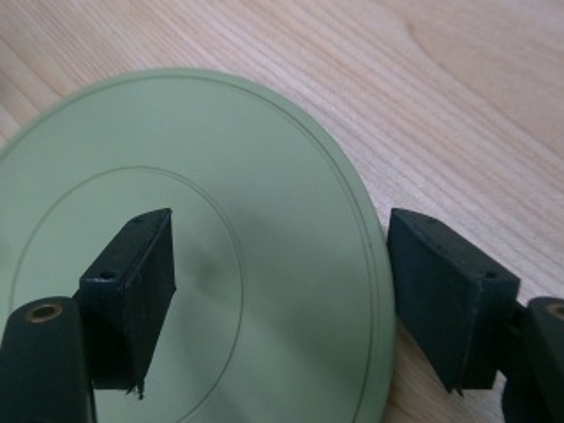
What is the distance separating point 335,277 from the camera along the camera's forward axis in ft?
0.301

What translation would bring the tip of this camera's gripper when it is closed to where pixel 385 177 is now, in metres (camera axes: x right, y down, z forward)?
(0.033, -0.019, 0.011)

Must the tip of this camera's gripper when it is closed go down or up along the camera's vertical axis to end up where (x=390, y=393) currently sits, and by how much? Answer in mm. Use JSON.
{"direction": "down", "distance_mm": 43}

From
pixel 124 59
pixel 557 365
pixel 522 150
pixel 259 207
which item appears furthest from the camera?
pixel 124 59

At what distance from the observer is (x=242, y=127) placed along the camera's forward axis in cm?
10.4

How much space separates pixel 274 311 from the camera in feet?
0.302

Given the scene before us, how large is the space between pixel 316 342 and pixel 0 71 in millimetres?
190

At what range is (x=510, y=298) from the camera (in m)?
0.067

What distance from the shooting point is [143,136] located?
0.112 meters

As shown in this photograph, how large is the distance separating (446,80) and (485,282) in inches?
3.28

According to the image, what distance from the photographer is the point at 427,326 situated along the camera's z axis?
8.1 centimetres

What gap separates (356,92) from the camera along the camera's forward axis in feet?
0.432

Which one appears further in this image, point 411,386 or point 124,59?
point 124,59

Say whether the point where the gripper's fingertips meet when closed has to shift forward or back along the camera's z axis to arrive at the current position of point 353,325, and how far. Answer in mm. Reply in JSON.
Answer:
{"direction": "back", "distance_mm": 23}

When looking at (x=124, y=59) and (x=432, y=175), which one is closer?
(x=432, y=175)

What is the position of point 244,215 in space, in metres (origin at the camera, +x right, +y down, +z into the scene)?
(-0.010, 0.001, 0.097)

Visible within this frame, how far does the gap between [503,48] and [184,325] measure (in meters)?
0.127

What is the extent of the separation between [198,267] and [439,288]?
0.056 m

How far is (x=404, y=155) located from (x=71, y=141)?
0.108m

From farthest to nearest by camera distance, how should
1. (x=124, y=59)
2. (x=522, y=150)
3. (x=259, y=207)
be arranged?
(x=124, y=59) → (x=522, y=150) → (x=259, y=207)

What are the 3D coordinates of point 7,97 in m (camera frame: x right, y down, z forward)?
(-0.127, -0.053, 0.165)

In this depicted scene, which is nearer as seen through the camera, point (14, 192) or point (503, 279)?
point (503, 279)

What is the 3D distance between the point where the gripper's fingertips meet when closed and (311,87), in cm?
5.8

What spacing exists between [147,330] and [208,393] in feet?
0.094

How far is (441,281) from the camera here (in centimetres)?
7.6

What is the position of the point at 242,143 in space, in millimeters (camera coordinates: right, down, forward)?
(-11, -18, 103)

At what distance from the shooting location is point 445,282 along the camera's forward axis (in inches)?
2.93
